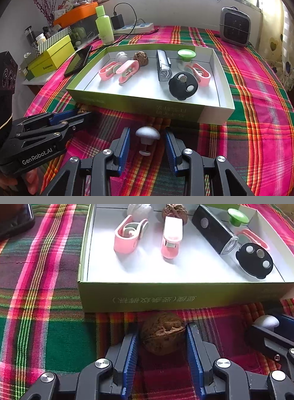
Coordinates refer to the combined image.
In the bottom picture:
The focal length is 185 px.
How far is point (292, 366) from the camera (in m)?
0.09
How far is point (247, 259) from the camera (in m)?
0.19
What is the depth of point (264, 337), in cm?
12.3
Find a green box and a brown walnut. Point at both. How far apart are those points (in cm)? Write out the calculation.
Green box: at (177, 293), depth ~ 12.4 cm
Brown walnut: at (161, 335), depth ~ 10.6 cm
Difference in the image plane ~ 2.6 cm
Depth difference = 12.4 - 10.6 = 1.8 cm
Straight-line distance = sqrt(difference in the image plane**2 + depth difference**2) = sqrt(2.6**2 + 1.8**2) = 3.2 cm
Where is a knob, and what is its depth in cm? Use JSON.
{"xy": [270, 322], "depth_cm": 13.4}
